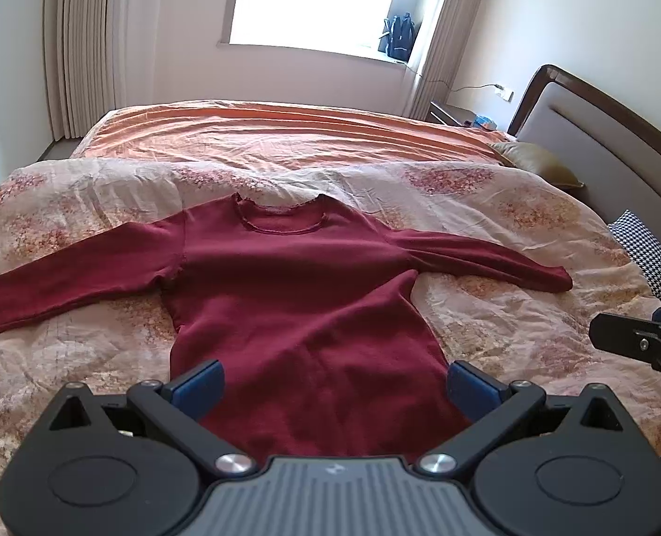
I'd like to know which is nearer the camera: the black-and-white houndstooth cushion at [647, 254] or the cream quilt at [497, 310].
The cream quilt.

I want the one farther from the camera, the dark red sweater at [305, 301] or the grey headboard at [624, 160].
The grey headboard.

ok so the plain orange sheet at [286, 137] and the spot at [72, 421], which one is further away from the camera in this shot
The plain orange sheet at [286, 137].

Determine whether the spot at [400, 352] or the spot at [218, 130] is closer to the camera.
The spot at [400, 352].

